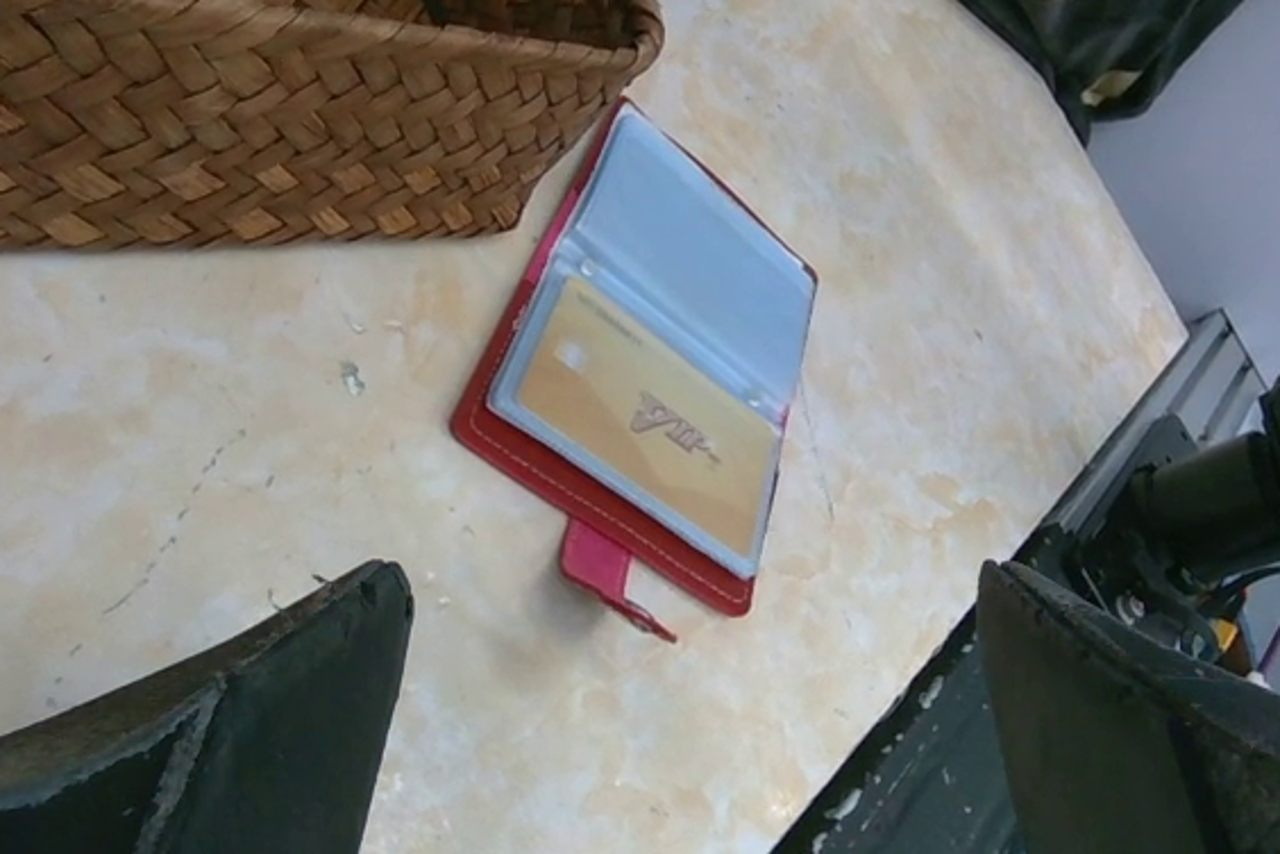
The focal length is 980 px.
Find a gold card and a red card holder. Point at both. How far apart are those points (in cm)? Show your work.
Gold card: at (611, 389), depth ≈ 28.2 cm
Red card holder: at (616, 537), depth ≈ 27.0 cm
Offset across the image ≈ 4.1 cm
Depth offset = 28.2 − 27.0 = 1.2 cm
Total distance = √(offset across the image² + depth offset²) = √(4.1² + 1.2²) = 4.3 cm
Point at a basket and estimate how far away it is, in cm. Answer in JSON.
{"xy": [89, 82], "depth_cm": 16.5}
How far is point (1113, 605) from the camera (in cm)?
43.3
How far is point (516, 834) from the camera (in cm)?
22.4
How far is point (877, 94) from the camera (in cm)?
49.3
